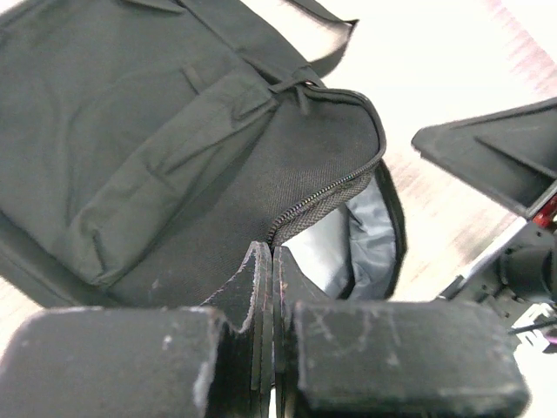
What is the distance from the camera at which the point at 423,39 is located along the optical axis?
17.53 inches

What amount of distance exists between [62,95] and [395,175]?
358mm

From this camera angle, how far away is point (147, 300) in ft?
0.96

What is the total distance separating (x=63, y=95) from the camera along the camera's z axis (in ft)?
1.00

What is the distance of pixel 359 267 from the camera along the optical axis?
1.082ft

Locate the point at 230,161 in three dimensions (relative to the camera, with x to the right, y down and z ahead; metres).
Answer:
(-0.046, -0.047, 0.323)

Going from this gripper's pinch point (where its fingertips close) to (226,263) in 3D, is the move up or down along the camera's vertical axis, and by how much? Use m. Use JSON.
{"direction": "down", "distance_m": 0.029}

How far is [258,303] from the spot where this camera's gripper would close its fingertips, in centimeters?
6.5

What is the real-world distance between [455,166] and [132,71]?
0.29 metres

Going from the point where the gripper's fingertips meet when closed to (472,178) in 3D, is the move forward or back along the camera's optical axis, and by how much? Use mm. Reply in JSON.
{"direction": "forward", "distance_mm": 48}

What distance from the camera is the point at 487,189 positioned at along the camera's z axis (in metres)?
0.19

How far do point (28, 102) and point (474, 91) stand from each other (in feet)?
1.64

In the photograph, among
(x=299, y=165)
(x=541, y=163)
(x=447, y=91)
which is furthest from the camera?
(x=447, y=91)

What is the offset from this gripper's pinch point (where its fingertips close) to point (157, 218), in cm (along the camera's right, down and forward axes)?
(-10.1, -1.2, 14.3)

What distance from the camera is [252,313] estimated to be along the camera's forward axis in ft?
0.25

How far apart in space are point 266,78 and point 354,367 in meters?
0.35

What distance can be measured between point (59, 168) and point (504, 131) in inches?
13.02

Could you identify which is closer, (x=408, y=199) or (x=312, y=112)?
(x=312, y=112)

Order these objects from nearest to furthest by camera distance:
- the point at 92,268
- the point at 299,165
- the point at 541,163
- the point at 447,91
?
the point at 541,163 → the point at 92,268 → the point at 299,165 → the point at 447,91

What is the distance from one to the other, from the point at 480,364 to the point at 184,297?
0.29m

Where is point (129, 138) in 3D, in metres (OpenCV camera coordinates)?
(-0.135, -0.066, 0.307)

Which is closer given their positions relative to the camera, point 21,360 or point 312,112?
point 21,360

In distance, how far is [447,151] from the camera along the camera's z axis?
20.5 centimetres

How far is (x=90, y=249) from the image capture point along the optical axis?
27.6 centimetres

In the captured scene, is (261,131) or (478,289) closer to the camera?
(261,131)

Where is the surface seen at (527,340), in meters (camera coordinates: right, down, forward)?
(0.291, 0.152, 0.395)

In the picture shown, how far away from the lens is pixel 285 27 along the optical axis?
426 mm
